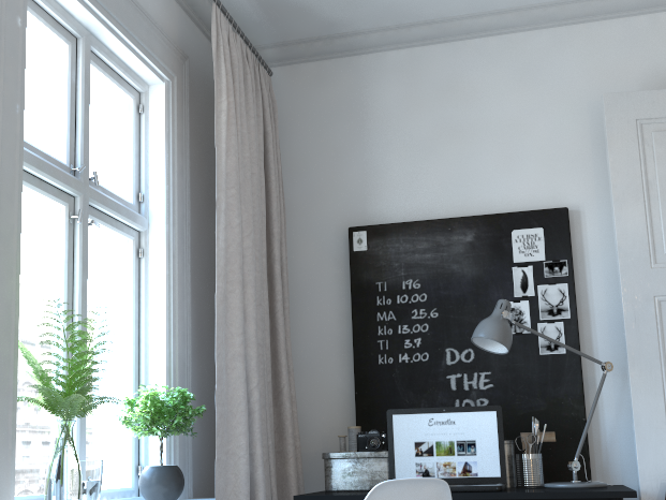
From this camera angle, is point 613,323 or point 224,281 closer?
point 224,281

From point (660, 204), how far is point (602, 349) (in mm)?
633

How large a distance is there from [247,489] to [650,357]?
1.66 m

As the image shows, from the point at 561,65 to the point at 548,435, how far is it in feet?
5.33

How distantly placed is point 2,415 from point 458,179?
251 cm

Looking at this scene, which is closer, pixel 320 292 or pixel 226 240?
pixel 226 240

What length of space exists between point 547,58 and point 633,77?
1.22 feet

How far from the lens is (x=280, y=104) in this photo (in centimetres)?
456

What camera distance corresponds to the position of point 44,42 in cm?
303

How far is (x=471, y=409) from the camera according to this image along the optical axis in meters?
3.70

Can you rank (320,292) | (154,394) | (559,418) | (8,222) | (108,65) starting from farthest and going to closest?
(320,292) → (559,418) → (108,65) → (154,394) → (8,222)

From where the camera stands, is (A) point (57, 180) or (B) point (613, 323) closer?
(A) point (57, 180)

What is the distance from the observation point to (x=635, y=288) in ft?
12.7

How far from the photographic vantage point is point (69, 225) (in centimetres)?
303

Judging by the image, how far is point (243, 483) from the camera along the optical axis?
342 cm

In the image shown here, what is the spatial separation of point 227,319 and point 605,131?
5.77 feet

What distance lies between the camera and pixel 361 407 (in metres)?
4.12

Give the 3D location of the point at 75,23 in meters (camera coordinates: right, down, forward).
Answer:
(-0.86, -0.76, 3.15)

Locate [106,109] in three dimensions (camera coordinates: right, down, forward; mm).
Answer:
(-828, -512, 3449)

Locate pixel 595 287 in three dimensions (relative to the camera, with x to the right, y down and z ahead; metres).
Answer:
(1.10, 0.16, 4.07)

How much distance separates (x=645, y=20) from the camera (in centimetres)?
426

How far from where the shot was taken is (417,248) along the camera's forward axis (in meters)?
4.21

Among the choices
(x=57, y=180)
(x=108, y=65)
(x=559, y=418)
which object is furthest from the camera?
(x=559, y=418)
